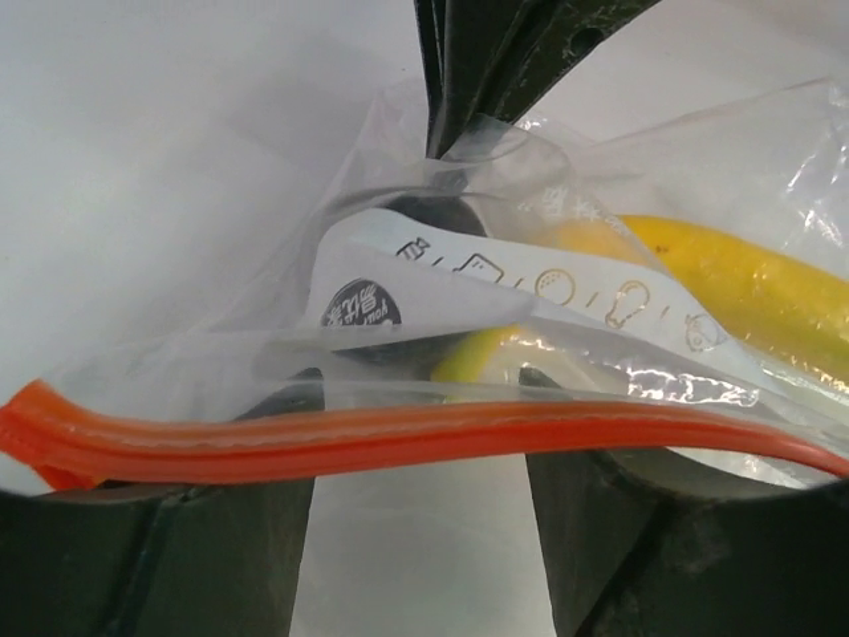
Quick check: does the bag at [744, 285] need to move right to match the stationary gripper's horizontal position? Format: JSON
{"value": false}

Which is it in the photo: is the white label at [504, 280] to the left or to the right of the bag at [744, 285]? Format: JSON
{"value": "left"}

Moving forward 20 millimetres, would the gripper's fingertips stop short of the bag at [744, 285]? Format: JSON
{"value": true}

